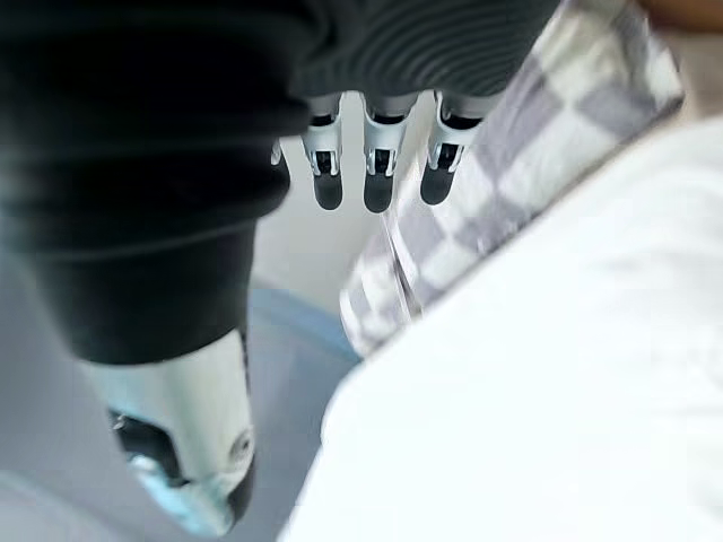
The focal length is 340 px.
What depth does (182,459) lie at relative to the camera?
6.9 centimetres

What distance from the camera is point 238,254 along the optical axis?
0.061 meters

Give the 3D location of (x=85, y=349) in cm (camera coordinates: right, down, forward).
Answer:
(-4.6, 1.1, 5.9)

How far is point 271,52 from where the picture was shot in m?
0.049

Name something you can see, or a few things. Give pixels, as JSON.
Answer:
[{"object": "bed", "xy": [543, 396]}, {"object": "checked pillows", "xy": [531, 158]}]

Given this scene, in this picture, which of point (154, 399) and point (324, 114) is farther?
point (324, 114)

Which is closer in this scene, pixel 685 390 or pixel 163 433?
pixel 163 433

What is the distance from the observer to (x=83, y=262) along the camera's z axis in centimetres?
4.9

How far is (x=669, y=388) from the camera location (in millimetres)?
189

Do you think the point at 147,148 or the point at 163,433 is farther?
the point at 163,433

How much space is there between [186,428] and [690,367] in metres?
0.250

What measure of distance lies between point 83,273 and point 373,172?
146mm

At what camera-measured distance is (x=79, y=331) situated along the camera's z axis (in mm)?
56

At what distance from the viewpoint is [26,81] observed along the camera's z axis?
3.8cm

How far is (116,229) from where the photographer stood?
48 millimetres

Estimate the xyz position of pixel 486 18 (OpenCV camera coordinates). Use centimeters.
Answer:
(2.4, -4.9, 6.2)

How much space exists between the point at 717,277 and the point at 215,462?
262mm

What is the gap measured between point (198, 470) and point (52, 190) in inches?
2.29
